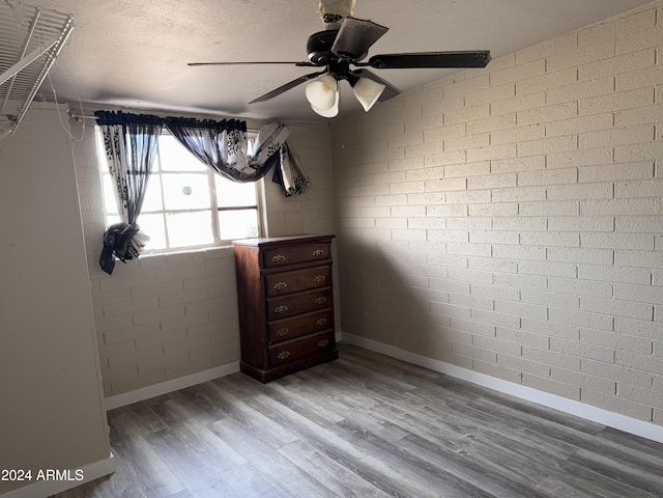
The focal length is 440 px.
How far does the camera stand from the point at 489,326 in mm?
3232

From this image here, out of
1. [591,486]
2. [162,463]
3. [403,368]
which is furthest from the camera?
[403,368]

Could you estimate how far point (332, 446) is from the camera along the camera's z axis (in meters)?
2.63

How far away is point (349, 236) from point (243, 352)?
4.97ft

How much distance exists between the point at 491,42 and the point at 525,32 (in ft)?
0.61

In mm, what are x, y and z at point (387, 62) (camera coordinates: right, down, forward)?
(215, -707, 1676)

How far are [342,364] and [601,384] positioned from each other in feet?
6.59

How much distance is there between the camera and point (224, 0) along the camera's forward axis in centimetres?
183

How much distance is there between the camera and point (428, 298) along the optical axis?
3.68m

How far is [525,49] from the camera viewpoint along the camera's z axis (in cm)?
280

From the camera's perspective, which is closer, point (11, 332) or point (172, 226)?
point (11, 332)

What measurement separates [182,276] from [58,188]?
57.4 inches

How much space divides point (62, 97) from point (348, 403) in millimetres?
2919

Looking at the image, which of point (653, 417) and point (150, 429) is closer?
point (653, 417)

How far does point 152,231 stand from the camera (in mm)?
3555

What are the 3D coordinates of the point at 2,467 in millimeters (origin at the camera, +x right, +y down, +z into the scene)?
(-1638, 1086, 2193)

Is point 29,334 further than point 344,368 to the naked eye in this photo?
No

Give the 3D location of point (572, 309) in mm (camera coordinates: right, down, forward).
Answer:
(1502, 378, 2746)

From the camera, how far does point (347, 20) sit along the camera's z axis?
134 cm

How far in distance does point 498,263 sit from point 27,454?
303 centimetres

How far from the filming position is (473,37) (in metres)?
2.50

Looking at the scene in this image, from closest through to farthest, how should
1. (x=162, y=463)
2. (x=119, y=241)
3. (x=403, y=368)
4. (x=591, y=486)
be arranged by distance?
(x=591, y=486), (x=162, y=463), (x=119, y=241), (x=403, y=368)

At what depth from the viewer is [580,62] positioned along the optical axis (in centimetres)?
257
